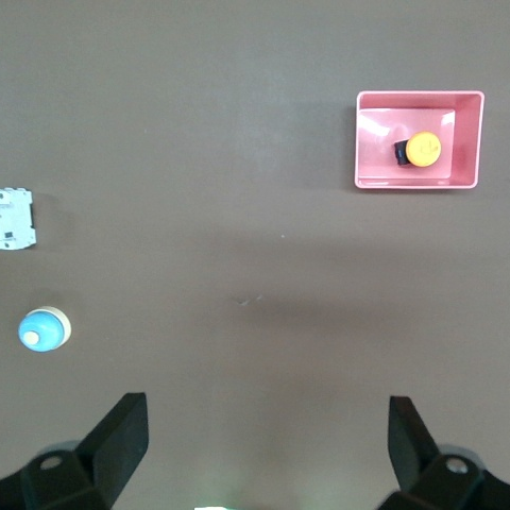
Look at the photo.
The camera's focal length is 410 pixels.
Between the pink box at 389,116 and the yellow button at 422,149, the greater distance from the camera belongs to the pink box.
To grasp the yellow button at 422,149, the gripper must open about thirty-nine millimetres.
The estimated distance from the yellow button at 422,149 to the pink box at 389,116 is one hundred one millimetres.
